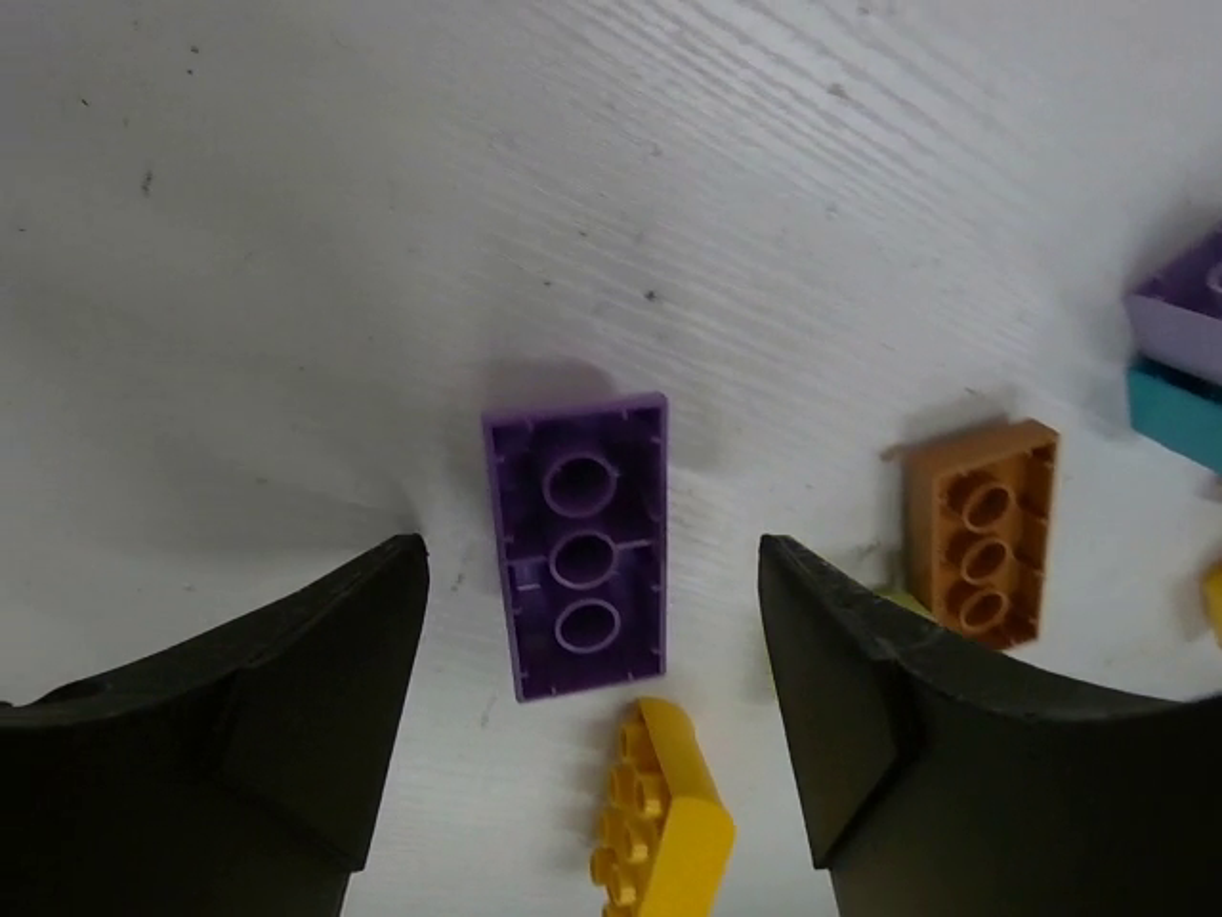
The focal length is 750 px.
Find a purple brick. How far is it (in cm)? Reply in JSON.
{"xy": [575, 472], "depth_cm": 13.6}
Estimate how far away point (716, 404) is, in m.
0.156
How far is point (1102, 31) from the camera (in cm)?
13.8
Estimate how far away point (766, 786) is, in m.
0.219
